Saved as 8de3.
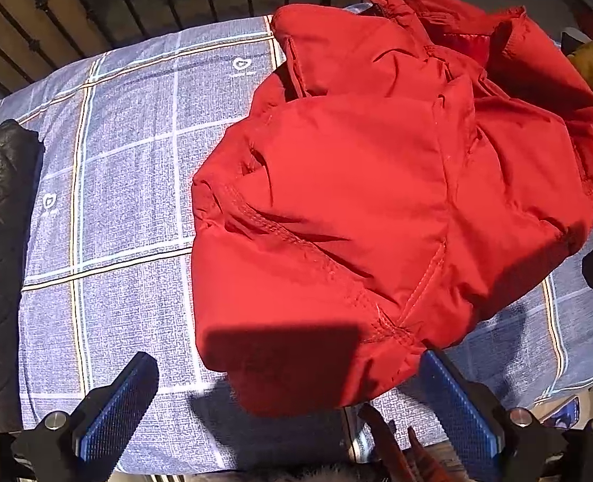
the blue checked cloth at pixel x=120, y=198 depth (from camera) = 14.8 inches
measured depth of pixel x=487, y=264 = 8.2 inches
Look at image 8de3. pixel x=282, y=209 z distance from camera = 8.0 inches
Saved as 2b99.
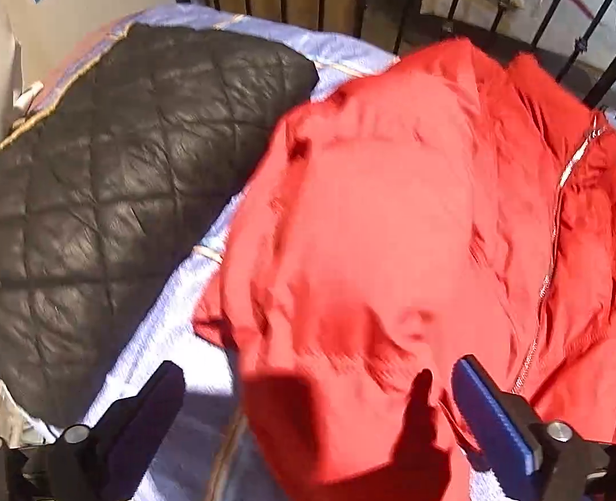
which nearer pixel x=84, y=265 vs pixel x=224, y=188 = pixel x=84, y=265
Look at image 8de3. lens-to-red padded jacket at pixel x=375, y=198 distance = 7.8 inches
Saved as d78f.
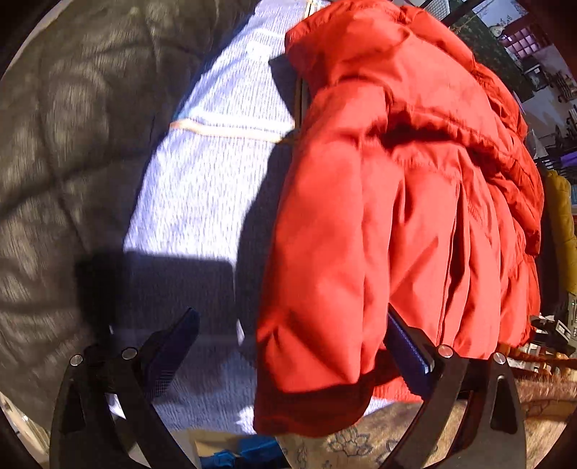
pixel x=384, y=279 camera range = 3.8 inches
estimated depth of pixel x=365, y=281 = 3.6 inches
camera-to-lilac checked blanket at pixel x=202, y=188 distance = 6.4 inches
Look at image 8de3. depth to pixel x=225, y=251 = 9.2 inches
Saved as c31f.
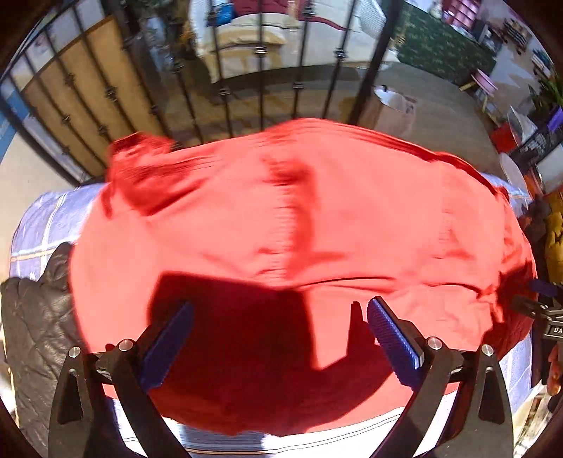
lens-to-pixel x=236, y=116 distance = 35.7 inches
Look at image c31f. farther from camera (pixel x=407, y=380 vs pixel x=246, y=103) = pixel x=246, y=103
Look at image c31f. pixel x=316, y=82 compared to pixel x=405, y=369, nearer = pixel x=405, y=369
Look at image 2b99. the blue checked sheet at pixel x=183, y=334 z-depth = 13.2 inches
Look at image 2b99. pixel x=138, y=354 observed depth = 12.6 inches
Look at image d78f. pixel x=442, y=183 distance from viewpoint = 5.9 inches
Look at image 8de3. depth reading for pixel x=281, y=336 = 8.4 inches
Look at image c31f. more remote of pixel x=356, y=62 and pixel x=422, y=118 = pixel x=422, y=118
